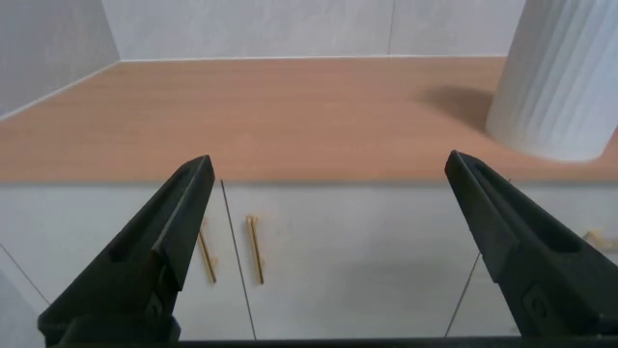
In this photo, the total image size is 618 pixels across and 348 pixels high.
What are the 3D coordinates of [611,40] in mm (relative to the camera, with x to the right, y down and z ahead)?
(315, -143, 320)

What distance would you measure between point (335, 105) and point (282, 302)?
387 millimetres

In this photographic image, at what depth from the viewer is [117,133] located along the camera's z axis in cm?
49.1

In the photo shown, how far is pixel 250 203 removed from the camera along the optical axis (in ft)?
1.442

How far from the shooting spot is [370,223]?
46.1 centimetres

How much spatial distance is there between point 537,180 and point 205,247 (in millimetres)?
481

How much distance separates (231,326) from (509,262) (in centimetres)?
69.2

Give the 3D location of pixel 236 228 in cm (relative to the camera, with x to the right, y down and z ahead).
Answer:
(-11.1, 7.8, 47.6)

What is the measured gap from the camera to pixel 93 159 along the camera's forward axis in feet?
1.393

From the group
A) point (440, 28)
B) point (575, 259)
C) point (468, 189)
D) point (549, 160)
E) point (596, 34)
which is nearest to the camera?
point (575, 259)

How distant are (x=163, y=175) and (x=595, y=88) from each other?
0.517 meters

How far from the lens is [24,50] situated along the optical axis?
589 millimetres

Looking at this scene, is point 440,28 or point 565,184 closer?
point 565,184

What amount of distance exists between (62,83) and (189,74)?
26.7 cm

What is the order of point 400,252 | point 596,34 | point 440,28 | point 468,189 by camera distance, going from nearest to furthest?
point 468,189, point 596,34, point 400,252, point 440,28

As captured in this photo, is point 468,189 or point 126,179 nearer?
point 468,189

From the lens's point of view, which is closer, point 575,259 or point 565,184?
point 575,259

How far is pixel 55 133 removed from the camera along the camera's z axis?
19.55 inches

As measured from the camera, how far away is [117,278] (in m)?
0.071

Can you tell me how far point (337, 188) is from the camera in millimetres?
418

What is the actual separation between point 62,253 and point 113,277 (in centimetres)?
62.0

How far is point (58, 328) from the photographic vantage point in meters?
0.061

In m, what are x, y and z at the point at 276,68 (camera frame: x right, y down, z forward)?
(-0.082, -0.279, 0.794)
